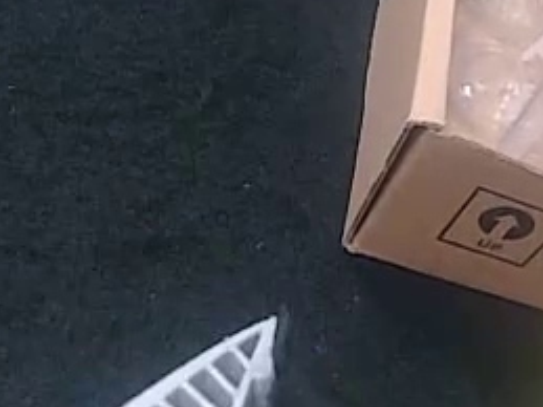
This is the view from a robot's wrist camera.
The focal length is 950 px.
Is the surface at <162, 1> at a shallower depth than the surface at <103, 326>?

no

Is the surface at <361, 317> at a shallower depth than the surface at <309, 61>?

yes

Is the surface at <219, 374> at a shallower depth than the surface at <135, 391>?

yes

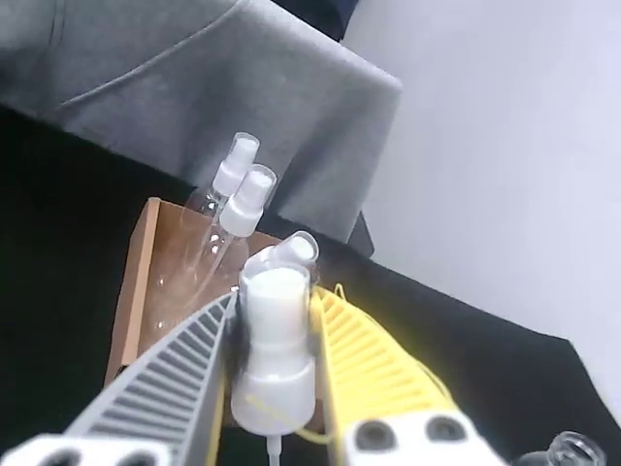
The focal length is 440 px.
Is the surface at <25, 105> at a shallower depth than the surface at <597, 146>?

yes

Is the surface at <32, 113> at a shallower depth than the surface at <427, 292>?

yes

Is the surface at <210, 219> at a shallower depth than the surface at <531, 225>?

yes

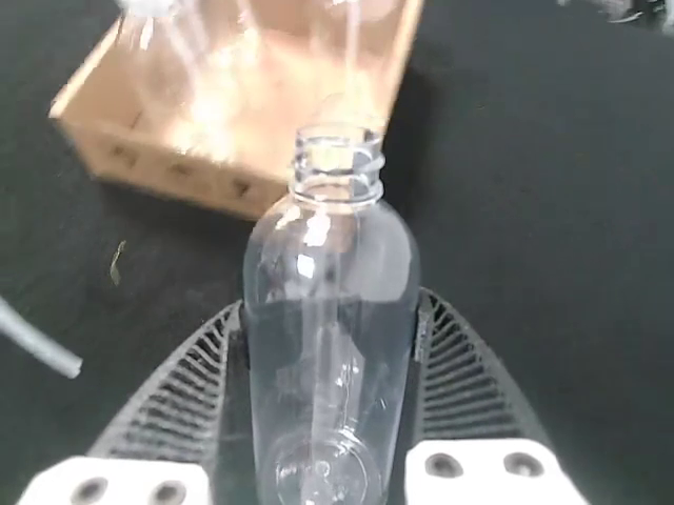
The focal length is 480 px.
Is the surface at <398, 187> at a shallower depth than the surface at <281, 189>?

no

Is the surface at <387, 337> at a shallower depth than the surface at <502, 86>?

yes

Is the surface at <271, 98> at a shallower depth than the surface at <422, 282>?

no

